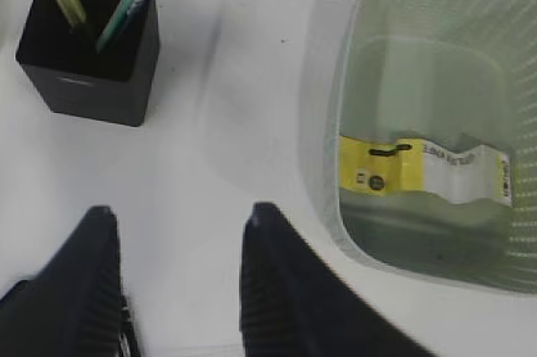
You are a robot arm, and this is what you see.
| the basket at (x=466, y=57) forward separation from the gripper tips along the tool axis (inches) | 13.6 |
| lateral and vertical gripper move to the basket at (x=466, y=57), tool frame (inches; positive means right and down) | [9.0, 4.0] |
